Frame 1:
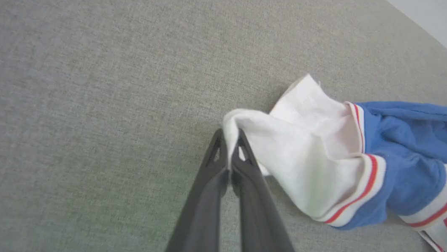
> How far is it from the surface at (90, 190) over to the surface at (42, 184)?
2.3 centimetres
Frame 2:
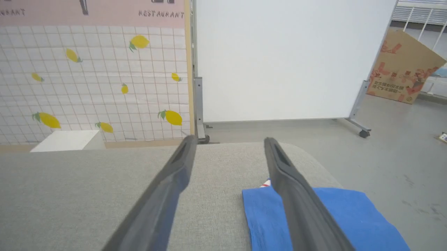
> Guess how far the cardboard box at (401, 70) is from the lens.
153.2 centimetres
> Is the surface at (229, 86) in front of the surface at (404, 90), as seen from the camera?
Yes
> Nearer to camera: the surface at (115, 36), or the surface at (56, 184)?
The surface at (56, 184)
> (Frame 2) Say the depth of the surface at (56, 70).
64.5 centimetres
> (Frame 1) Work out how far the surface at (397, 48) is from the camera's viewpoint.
28.4 centimetres
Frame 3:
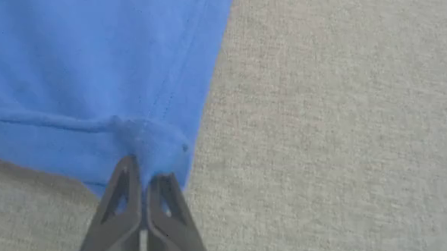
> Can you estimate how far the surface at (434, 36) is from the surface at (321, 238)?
15.4 centimetres
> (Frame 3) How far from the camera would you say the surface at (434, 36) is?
25.0 centimetres
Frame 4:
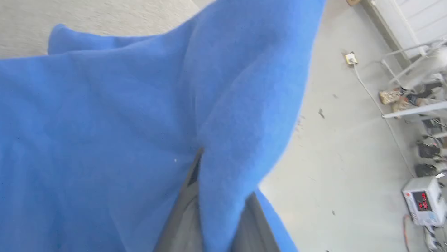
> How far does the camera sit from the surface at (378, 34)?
219.5 centimetres
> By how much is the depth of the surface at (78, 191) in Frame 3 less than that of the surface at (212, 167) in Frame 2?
20.4 centimetres
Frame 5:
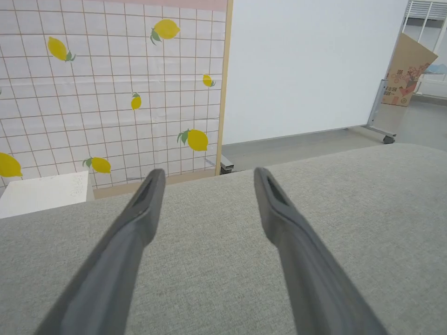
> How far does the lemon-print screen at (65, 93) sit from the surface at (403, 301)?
69.1 centimetres
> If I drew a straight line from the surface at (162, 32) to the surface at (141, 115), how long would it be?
22.5 centimetres
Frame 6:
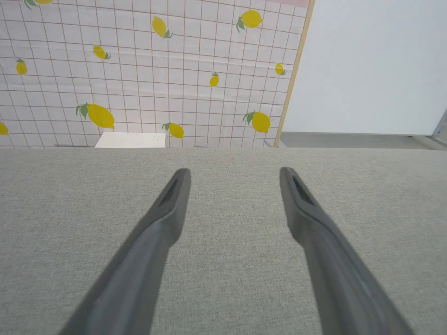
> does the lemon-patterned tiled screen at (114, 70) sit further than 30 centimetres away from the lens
Yes
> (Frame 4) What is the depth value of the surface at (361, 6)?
218.8 centimetres
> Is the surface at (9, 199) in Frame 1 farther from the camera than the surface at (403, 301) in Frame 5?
No
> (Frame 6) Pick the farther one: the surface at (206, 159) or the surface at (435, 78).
The surface at (435, 78)
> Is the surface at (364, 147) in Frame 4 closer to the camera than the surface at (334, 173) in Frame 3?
No
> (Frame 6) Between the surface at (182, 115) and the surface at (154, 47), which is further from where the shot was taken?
The surface at (182, 115)
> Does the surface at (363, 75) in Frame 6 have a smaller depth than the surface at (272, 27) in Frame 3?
No
